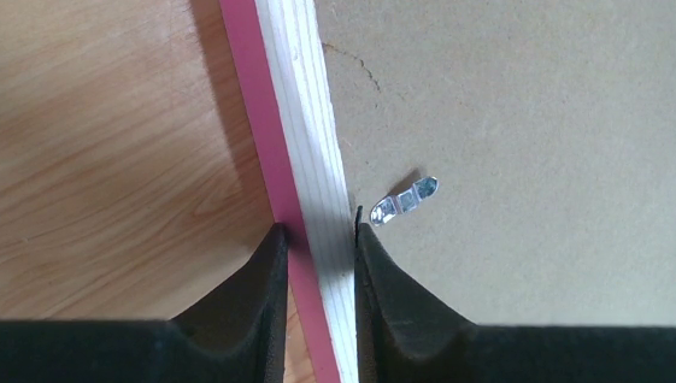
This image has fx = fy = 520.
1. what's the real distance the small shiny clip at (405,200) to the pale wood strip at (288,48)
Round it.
approximately 7 cm
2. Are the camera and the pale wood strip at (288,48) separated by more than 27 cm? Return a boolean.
false
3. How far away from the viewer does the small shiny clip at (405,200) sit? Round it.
approximately 16 cm
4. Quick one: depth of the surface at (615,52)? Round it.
approximately 21 cm
